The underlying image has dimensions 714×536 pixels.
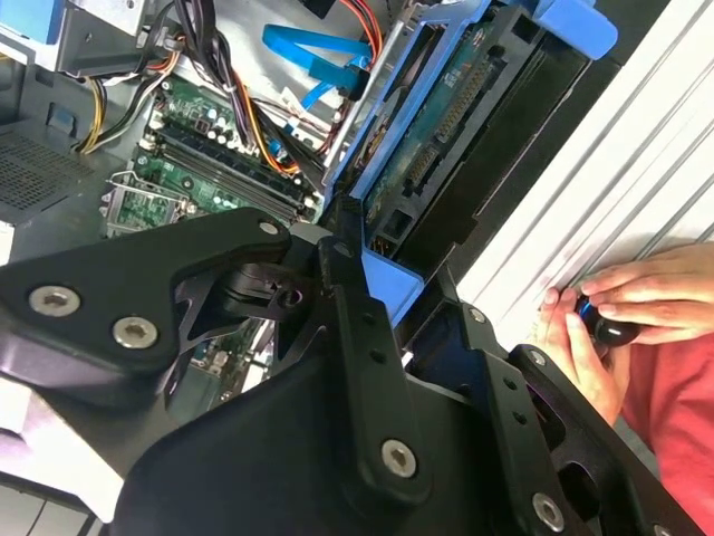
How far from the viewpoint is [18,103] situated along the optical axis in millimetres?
384

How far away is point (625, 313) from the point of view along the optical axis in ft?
1.344

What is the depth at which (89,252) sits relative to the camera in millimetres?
75

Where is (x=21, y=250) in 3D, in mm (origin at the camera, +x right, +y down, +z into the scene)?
(-227, -10, 298)

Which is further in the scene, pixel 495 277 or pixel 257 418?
pixel 495 277

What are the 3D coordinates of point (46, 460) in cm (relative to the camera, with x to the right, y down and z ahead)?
(-4.5, 2.8, 6.4)

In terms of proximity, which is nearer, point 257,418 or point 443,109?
point 257,418

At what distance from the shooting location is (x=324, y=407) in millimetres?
74

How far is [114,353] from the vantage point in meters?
0.062

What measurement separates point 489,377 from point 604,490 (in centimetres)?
3.2

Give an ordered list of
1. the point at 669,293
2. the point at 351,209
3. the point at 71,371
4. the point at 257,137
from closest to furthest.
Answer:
the point at 71,371
the point at 351,209
the point at 257,137
the point at 669,293

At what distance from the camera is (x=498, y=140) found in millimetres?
118

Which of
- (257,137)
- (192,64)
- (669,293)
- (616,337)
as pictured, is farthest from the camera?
(616,337)

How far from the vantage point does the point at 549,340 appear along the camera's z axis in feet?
1.496

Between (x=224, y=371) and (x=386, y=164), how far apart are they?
1.261 feet

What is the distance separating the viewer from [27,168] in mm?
330

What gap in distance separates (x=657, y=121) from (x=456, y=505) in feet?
1.452

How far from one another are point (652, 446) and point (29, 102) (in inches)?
32.62

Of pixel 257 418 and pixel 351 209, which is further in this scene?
pixel 351 209

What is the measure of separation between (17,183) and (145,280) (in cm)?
31.7

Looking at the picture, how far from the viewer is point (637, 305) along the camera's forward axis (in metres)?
0.406

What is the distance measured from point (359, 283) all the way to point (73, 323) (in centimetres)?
5.9

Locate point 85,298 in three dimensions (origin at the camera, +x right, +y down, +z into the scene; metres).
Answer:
(-0.041, 0.005, 0.067)
